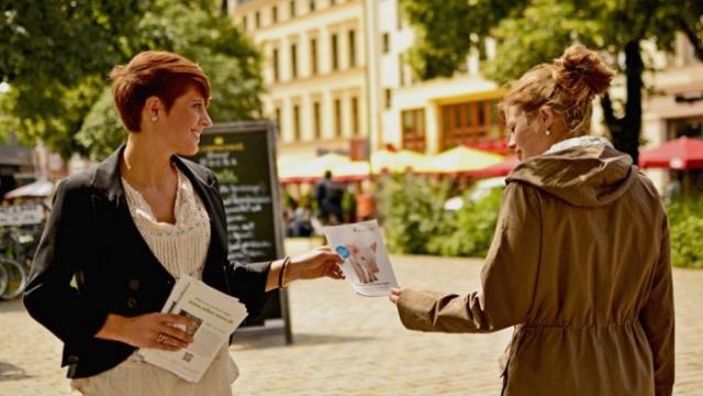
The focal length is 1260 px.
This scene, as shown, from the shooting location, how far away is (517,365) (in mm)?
3488

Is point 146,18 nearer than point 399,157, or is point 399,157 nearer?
point 146,18

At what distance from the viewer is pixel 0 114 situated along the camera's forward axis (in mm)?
37312

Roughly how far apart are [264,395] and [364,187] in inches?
1988

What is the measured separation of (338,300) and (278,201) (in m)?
4.24

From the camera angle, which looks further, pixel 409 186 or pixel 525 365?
pixel 409 186

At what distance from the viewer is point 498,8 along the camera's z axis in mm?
25844

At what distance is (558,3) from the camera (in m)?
22.6

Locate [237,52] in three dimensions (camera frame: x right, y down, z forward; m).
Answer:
(-4.51, -5.78, 49.94)

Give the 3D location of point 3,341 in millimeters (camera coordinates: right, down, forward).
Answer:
(-3509, 1447, 12695)

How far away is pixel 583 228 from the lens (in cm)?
341

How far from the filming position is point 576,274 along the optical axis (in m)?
3.41

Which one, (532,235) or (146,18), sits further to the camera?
(146,18)

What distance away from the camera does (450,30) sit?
2653 centimetres

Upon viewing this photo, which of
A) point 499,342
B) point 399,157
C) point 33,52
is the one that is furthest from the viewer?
point 399,157

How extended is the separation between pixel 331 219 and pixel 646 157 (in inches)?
294

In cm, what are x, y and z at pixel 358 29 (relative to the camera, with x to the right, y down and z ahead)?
(38, -903, 6738)

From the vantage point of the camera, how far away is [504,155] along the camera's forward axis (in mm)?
43219

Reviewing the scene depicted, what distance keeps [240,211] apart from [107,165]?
9.05m

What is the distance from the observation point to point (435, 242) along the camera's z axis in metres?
25.5

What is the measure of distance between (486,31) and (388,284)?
23.0 metres

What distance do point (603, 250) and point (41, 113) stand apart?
2559 centimetres

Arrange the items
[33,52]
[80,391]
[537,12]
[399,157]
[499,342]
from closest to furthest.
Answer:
[80,391]
[499,342]
[33,52]
[537,12]
[399,157]
